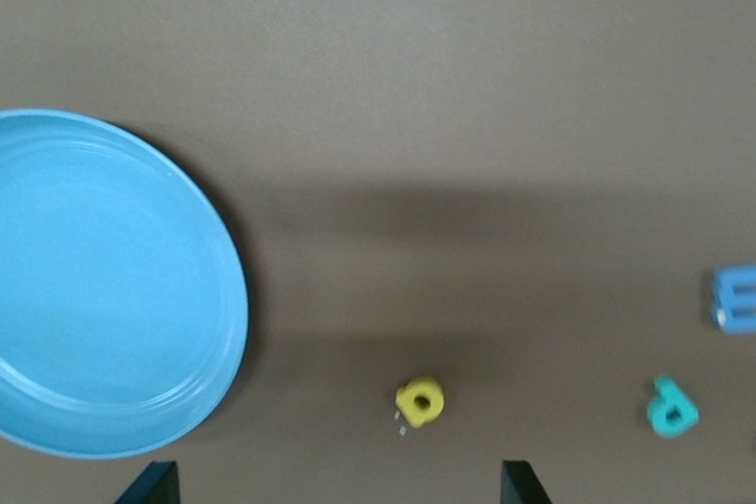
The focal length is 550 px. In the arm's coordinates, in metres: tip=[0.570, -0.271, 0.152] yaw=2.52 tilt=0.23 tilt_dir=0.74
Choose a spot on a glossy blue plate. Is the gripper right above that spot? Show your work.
Glossy blue plate: pixel (6, 387)
Spot straight below the gripper: (370, 292)
Gap right in the image ≈ -0.216 m
Gap up in the image ≈ -0.052 m
Image right, in the arm's axes = (cos(yaw), sin(yaw)) = (cos(2.52), sin(2.52)) = (-0.813, 0.582)
Image up, in the arm's axes = (-sin(yaw), cos(yaw)) = (-0.582, -0.813)
Move = gap right · image right + gap up · image up = -0.216 · (-0.813, 0.582) + (-0.052) · (-0.582, -0.813) = (0.206, -0.083) m
Goal = tip + move = (0.570, -0.271) + (0.206, -0.083) = (0.776, -0.354) m
Length of the move = √(0.206² + (-0.083)²) = 0.222 m
Lined up (within 0.02 m)? 0.222 ≥ 0.02, so no
